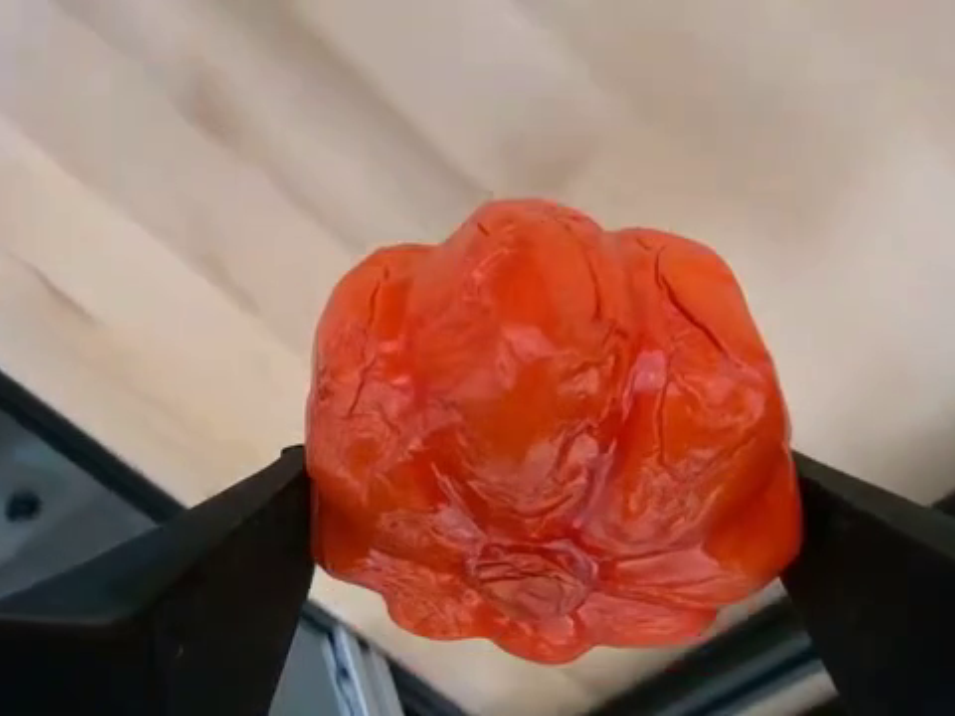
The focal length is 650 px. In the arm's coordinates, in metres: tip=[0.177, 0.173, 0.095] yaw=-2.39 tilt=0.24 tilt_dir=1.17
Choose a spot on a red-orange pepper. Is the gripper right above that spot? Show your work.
Red-orange pepper: pixel (544, 426)
Spot straight below the gripper: (551, 475)
Error right in the picture: about 0.002 m
Error up in the picture: about 0.024 m
Picture right, in the arm's axes = (cos(yaw), sin(yaw)) = (cos(-2.39), sin(-2.39)) = (-0.731, -0.683)
Picture up, in the arm's axes = (-sin(yaw), cos(yaw)) = (0.683, -0.731)
Move = error right * picture right + error up * picture up = 0.002 * (-0.731, -0.683) + 0.024 * (0.683, -0.731) = (0.015, -0.019) m
Goal = tip + move = (0.177, 0.173) + (0.015, -0.019) = (0.192, 0.154) m
Distance to move = sqrt(0.015^2 + (-0.019)^2) = 0.024 m
Lined up (within 0.02 m)? 0.024 >= 0.02, so no
